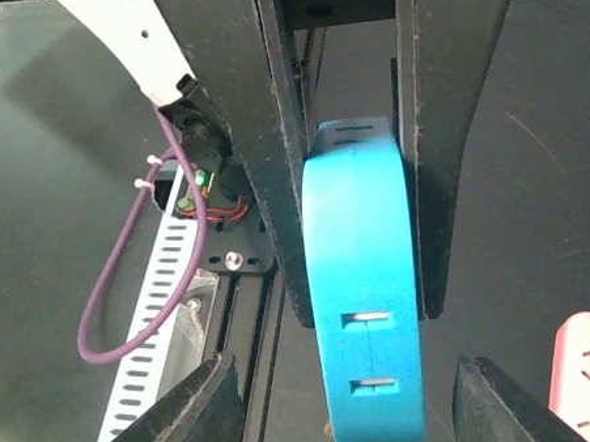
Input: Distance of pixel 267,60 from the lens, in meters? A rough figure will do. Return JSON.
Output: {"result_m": 0.08}
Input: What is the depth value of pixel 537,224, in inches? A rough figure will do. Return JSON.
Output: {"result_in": 16}
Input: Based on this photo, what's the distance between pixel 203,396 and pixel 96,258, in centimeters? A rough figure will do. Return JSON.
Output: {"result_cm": 45}
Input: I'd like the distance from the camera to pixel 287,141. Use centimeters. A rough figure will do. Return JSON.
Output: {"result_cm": 9}
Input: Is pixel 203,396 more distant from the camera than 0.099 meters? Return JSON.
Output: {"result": false}
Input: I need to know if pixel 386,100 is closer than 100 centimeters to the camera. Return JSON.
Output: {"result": true}
